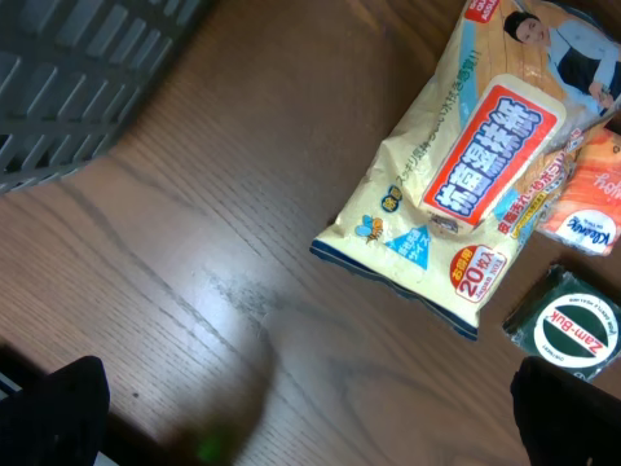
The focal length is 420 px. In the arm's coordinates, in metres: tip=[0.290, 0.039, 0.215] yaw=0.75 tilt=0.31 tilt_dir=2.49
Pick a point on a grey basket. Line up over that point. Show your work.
Grey basket: at (22, 75)
Where the gripper would land: (320, 241)
Gap right in the image: about -0.118 m
Gap up in the image: about 0.085 m
Image right, in the arm's axes = (cos(yaw), sin(yaw)) = (cos(0.75), sin(0.75)) = (0.732, 0.682)
Image up, in the arm's axes = (-sin(yaw), cos(yaw)) = (-0.682, 0.732)
Move = gap right * image right + gap up * image up = -0.118 * (0.732, 0.682) + 0.085 * (-0.682, 0.732) = (-0.144, -0.018) m
New position = tip + move = (0.290, 0.039) + (-0.144, -0.018) = (0.146, 0.021) m
Length of the move = sqrt((-0.144)^2 + (-0.018)^2) = 0.145 m
Already lined up (within 0.02 m)? 0.145 >= 0.02, so no
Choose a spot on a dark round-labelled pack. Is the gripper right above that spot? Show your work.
Dark round-labelled pack: at (568, 325)
Where the gripper would land: (320, 241)
Gap right in the image: about 0.173 m
Gap up in the image: about -0.057 m
Image right, in the arm's axes = (cos(yaw), sin(yaw)) = (cos(0.75), sin(0.75)) = (0.732, 0.682)
Image up, in the arm's axes = (-sin(yaw), cos(yaw)) = (-0.682, 0.732)
Move = gap right * image right + gap up * image up = 0.173 * (0.732, 0.682) + (-0.057) * (-0.682, 0.732) = (0.166, 0.076) m
New position = tip + move = (0.290, 0.039) + (0.166, 0.076) = (0.456, 0.115) m
Length of the move = sqrt(0.166^2 + 0.076^2) = 0.183 m
Lined up (within 0.02 m)? 0.183 >= 0.02, so no
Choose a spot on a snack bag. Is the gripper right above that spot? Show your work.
Snack bag: at (533, 78)
Where the gripper would land: (320, 241)
Gap right in the image: about 0.122 m
Gap up in the image: about 0.101 m
Image right, in the arm's axes = (cos(yaw), sin(yaw)) = (cos(0.75), sin(0.75)) = (0.732, 0.682)
Image up, in the arm's axes = (-sin(yaw), cos(yaw)) = (-0.682, 0.732)
Move = gap right * image right + gap up * image up = 0.122 * (0.732, 0.682) + 0.101 * (-0.682, 0.732) = (0.020, 0.157) m
New position = tip + move = (0.290, 0.039) + (0.020, 0.157) = (0.310, 0.196) m
Length of the move = sqrt(0.020^2 + 0.157^2) = 0.158 m
Lined up (within 0.02 m)? 0.158 >= 0.02, so no
